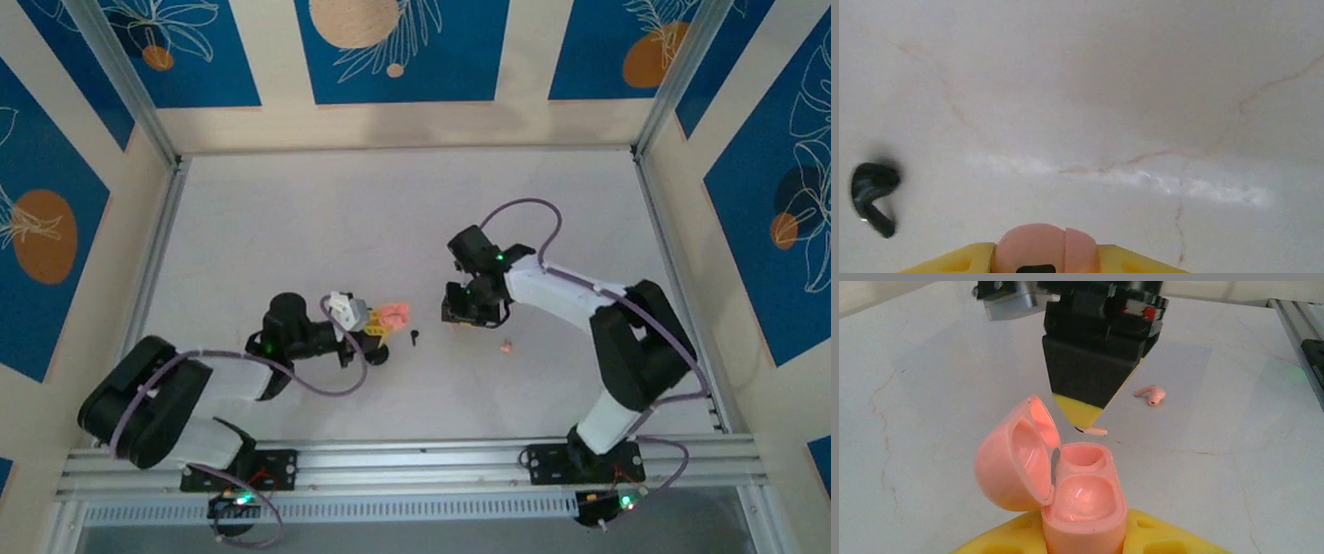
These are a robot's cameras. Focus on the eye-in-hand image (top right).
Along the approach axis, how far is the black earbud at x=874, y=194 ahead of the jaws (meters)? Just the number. 0.051
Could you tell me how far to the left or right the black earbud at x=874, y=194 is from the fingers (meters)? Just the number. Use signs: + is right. -0.060
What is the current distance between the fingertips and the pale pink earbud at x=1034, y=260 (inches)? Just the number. 0.7
